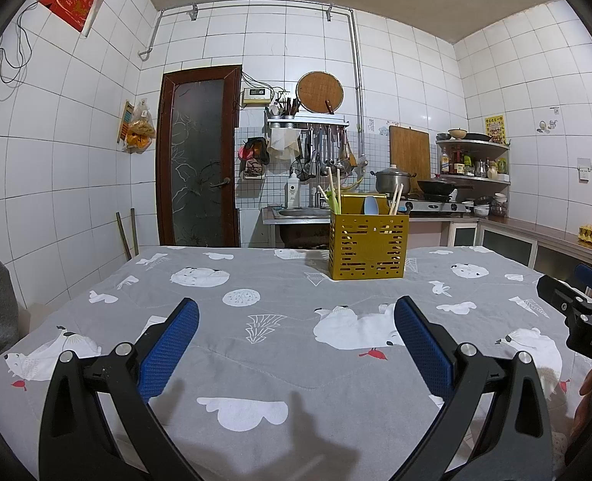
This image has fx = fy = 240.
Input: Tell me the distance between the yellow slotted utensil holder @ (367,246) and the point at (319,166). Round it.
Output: Roughly 4 feet.
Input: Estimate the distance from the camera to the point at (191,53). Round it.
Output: Close to 4 feet.
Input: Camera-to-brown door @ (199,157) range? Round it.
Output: Depth: 5 feet.
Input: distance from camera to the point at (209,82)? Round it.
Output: Depth: 5 feet.
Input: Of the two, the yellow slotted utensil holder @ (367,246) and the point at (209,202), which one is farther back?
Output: Farther: the point at (209,202)
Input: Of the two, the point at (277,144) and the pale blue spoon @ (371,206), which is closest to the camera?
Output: The nearer one is the pale blue spoon @ (371,206).
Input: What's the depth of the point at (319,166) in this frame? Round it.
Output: About 5 feet.
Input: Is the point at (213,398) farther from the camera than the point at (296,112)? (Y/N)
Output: N.
